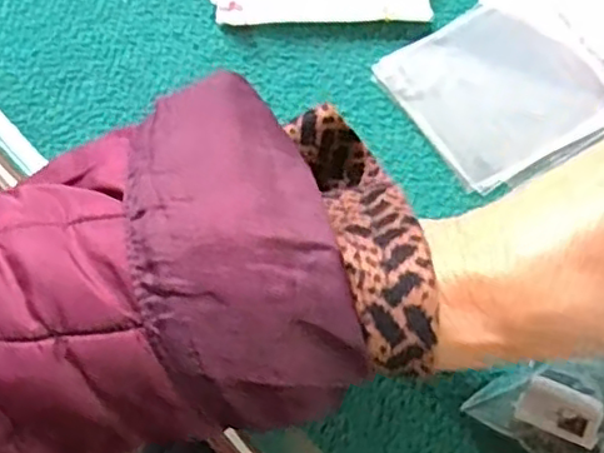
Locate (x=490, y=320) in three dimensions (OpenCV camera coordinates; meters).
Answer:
(0.050, 0.026, 0.204)

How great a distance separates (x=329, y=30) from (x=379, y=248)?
0.514 feet

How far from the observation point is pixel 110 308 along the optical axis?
0.688ft

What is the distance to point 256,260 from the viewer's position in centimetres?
20.3

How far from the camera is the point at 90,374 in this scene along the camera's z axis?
20.8cm

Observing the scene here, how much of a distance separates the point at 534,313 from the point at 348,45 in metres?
0.177

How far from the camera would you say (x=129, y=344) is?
0.685ft

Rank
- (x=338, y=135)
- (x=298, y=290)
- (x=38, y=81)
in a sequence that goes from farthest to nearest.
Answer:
1. (x=38, y=81)
2. (x=338, y=135)
3. (x=298, y=290)

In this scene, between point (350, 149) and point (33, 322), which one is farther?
point (350, 149)

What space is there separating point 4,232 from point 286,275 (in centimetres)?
9.4

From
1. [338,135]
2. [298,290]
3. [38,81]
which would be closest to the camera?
[298,290]

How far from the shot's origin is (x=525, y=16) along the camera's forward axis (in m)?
0.348

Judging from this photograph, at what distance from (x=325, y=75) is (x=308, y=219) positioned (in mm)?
134

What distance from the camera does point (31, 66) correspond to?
1.046 ft

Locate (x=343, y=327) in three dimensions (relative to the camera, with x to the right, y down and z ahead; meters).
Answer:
(0.011, 0.029, 0.207)

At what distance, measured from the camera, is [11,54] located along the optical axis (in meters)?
0.320

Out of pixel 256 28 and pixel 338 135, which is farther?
pixel 256 28

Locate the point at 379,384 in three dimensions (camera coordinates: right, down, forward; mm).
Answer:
(28, 59, 273)

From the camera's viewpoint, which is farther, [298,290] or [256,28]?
[256,28]

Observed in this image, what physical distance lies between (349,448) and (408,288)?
85mm

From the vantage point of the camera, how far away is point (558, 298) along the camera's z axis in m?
0.197

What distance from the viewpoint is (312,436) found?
0.866ft
